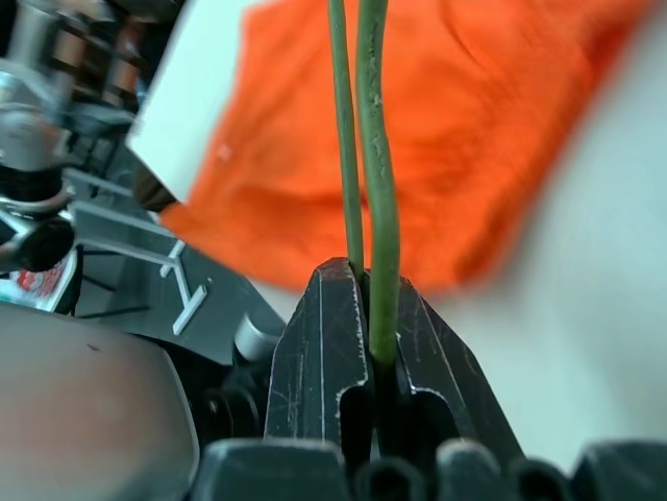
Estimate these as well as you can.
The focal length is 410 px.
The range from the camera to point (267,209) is 31 cm.
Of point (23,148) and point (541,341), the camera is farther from point (23,148).
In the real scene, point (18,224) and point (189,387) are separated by 27 cm, point to point.
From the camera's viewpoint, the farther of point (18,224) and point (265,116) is point (18,224).
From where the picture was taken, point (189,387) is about 35 cm away.
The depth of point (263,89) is 38 cm.
